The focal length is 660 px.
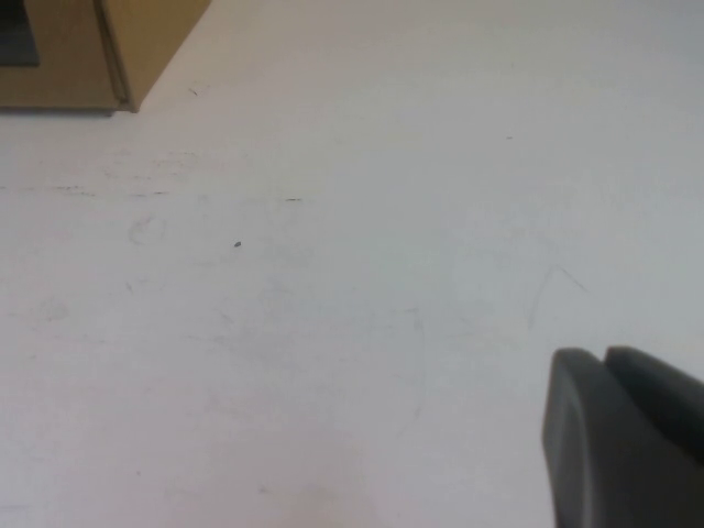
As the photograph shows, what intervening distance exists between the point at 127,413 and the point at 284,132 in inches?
9.41

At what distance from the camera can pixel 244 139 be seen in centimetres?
45.2

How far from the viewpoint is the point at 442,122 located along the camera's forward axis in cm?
45.9

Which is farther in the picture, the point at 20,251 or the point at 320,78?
the point at 320,78

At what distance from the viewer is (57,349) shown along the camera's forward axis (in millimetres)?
314

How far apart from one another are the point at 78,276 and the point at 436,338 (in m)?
0.189

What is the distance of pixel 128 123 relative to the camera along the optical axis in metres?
0.474

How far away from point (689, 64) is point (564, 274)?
0.281 metres

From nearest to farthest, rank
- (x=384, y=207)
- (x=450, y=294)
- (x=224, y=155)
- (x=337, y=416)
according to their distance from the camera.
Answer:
(x=337, y=416)
(x=450, y=294)
(x=384, y=207)
(x=224, y=155)

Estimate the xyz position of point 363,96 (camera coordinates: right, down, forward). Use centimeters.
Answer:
(1.5, -13.0, 49.3)

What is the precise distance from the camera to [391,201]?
1.287 ft

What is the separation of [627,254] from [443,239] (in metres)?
0.095

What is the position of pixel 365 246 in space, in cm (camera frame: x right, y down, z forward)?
(1.2, -1.3, 36.2)

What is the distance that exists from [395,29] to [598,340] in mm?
376

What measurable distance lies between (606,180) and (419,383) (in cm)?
19.5

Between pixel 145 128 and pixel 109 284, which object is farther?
pixel 145 128

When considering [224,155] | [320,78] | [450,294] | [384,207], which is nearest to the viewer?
[450,294]

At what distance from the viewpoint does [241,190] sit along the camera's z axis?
0.407 metres

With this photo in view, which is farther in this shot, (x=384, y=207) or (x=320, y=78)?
(x=320, y=78)

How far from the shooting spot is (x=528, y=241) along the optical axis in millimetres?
360

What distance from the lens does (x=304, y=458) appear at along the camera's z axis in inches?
10.41

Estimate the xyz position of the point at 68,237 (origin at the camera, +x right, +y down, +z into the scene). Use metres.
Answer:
(-0.155, -0.019, 0.377)

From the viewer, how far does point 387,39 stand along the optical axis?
0.568 m
